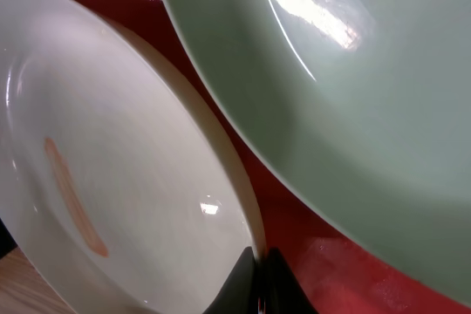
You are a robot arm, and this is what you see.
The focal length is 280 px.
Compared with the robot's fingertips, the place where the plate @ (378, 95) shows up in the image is higher.
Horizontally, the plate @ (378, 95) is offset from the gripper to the right.
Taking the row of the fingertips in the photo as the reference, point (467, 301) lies below it.
